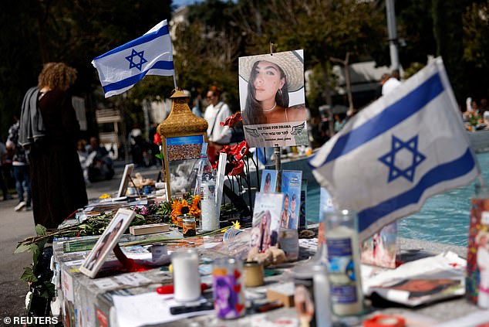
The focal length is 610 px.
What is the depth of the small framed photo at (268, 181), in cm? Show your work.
Endpoints: (269, 169), (267, 192)
Real size: about 14.3 cm
Size in pixels = sqrt((269 - 267)^2 + (192 - 169)^2) = 23 px
Distance from the camera = focal length * real size / size in pixels = 610 * 14.3 / 23 = 379.3 cm
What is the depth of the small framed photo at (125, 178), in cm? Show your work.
Endpoints: (130, 163), (121, 197)
Real size: about 37.1 cm
Size in pixels = sqrt((130 - 121)^2 + (197 - 163)^2) = 35 px
Distance from the camera = focal length * real size / size in pixels = 610 * 37.1 / 35 = 646.6 cm
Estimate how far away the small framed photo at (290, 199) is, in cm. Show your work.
Endpoints: (292, 170), (290, 229)
Real size: about 33.7 cm
Size in pixels = sqrt((292 - 290)^2 + (229 - 170)^2) = 59 px
Distance from the camera = focal length * real size / size in pixels = 610 * 33.7 / 59 = 348.4 cm
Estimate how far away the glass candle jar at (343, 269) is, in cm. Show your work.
Endpoints: (339, 210), (347, 315)
Real size: about 35.2 cm
Size in pixels = sqrt((347 - 339)^2 + (315 - 210)^2) = 105 px
Distance from the camera = focal length * real size / size in pixels = 610 * 35.2 / 105 = 204.5 cm
